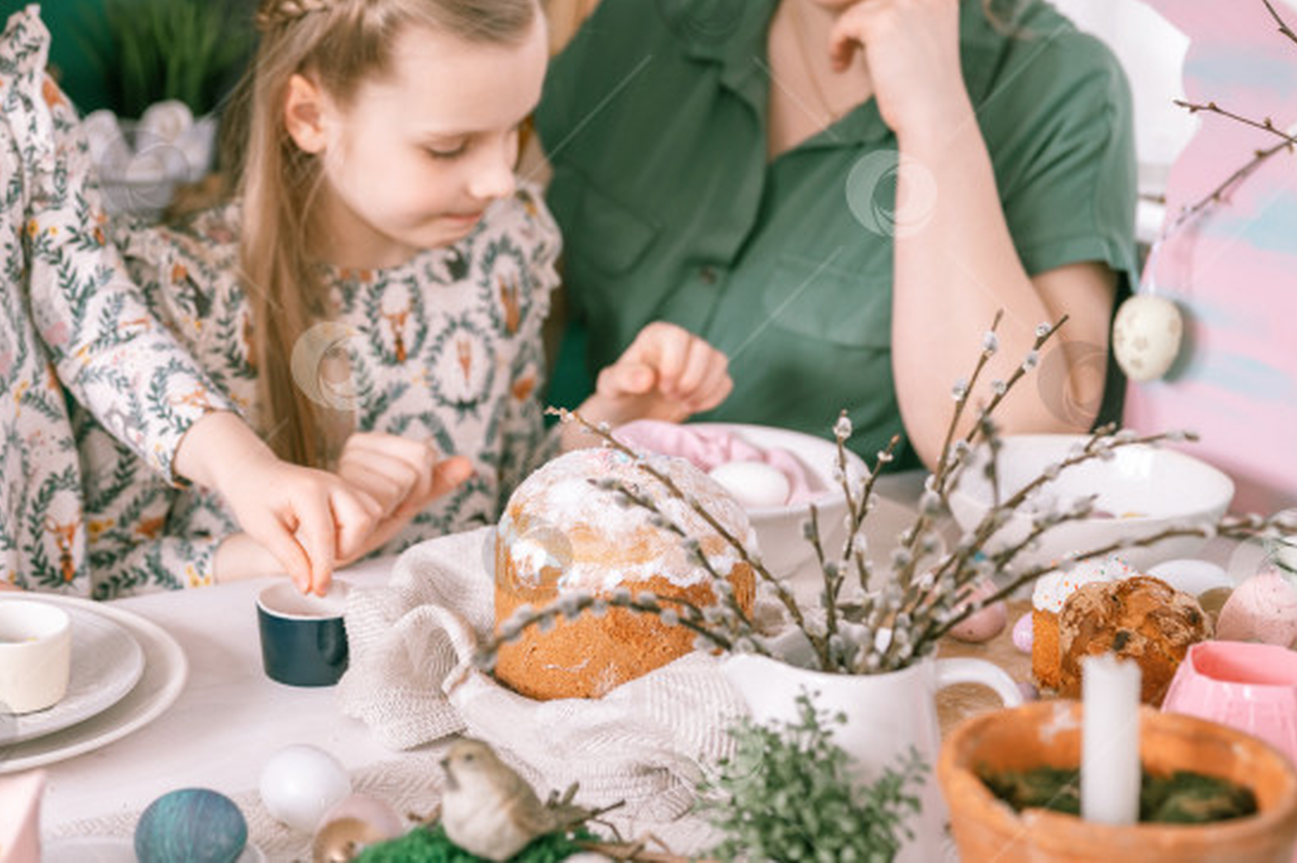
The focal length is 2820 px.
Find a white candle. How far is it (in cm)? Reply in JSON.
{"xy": [1112, 740], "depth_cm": 135.5}
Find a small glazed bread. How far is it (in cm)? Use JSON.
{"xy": [604, 561], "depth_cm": 173.0}
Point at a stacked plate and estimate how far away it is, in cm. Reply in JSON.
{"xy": [63, 730], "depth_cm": 175.9}
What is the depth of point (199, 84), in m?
3.124
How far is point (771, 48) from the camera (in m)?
2.692
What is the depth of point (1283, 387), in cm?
217.9
